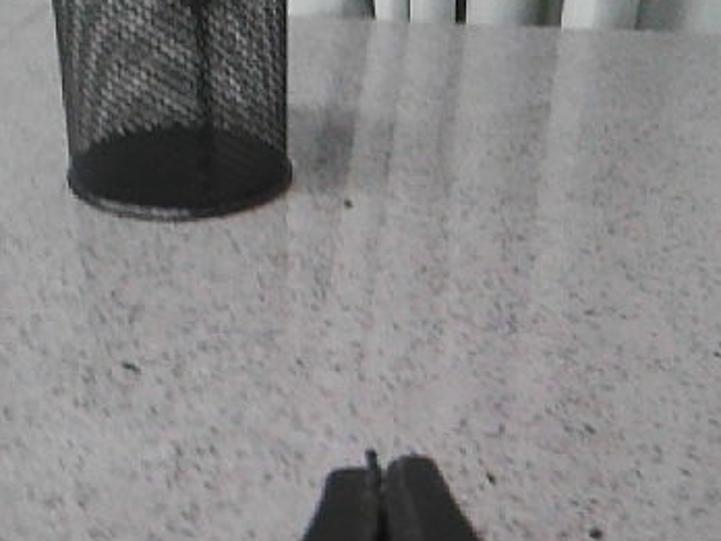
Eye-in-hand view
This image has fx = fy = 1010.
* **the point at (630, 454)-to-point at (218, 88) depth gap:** 94 mm
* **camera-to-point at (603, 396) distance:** 265 mm
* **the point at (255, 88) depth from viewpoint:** 346 mm
